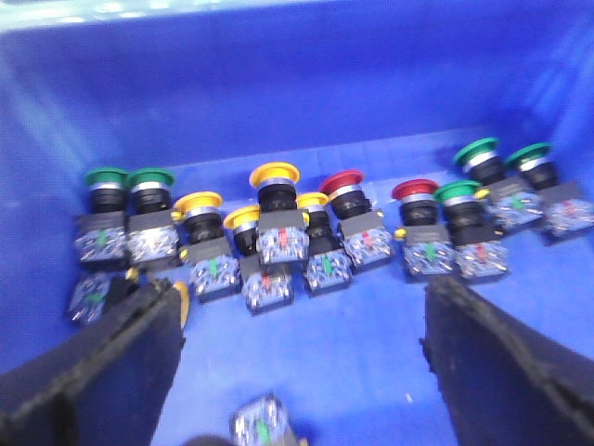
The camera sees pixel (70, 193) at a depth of 13.4 in.
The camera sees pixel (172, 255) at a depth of 13.1 in.
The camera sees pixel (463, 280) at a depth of 13.3 in.
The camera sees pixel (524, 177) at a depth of 14.5 in.
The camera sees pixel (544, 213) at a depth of 13.8 in.
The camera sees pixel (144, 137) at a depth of 14.0 in.
